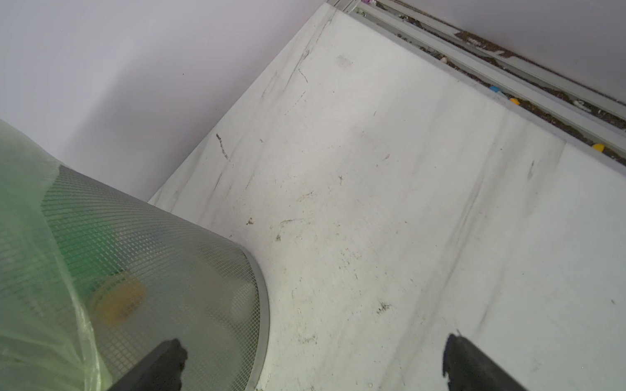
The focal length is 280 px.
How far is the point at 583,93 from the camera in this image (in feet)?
0.88

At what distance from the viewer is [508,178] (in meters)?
0.23

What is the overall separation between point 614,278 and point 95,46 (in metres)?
0.60

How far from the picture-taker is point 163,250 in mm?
241

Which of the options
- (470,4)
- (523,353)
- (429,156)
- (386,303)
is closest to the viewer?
(523,353)

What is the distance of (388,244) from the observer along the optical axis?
0.879 feet

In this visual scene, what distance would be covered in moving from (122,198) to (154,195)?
328 mm

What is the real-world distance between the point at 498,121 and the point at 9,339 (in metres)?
0.35

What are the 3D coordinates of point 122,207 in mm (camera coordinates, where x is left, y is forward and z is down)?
(161, 233, 9)

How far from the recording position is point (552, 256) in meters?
0.20

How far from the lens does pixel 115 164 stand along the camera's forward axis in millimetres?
512

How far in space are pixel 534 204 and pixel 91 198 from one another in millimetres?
339

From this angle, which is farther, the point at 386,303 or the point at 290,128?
the point at 290,128

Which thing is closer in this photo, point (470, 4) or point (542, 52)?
point (542, 52)

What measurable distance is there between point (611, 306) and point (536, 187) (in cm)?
8.5

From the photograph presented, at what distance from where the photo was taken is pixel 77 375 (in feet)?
0.48

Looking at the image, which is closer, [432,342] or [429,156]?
[432,342]

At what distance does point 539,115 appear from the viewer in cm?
25.8

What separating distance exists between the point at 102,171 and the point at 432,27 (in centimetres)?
59.5

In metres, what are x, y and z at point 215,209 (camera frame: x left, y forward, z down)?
(0.151, 0.426, 0.021)

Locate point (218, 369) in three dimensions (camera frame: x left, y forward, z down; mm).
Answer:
(85, 248, 145)

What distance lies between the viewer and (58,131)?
1.448 ft

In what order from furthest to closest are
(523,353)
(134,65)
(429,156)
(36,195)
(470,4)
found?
(134,65) > (470,4) > (429,156) > (523,353) > (36,195)
